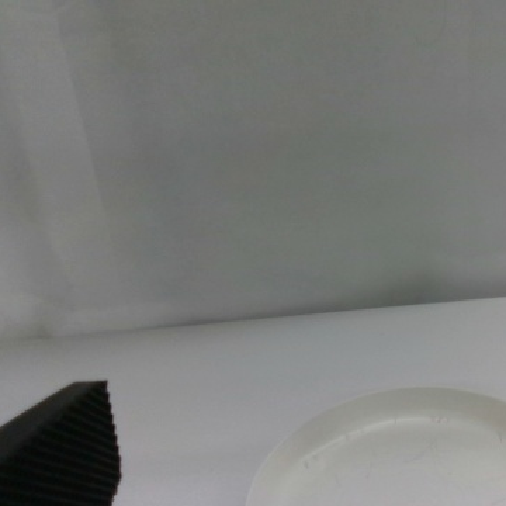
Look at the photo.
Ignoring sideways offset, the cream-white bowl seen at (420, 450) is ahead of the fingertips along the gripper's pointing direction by 0.23 meters.
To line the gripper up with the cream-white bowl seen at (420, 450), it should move 0.03 meters right and 0.18 meters down.
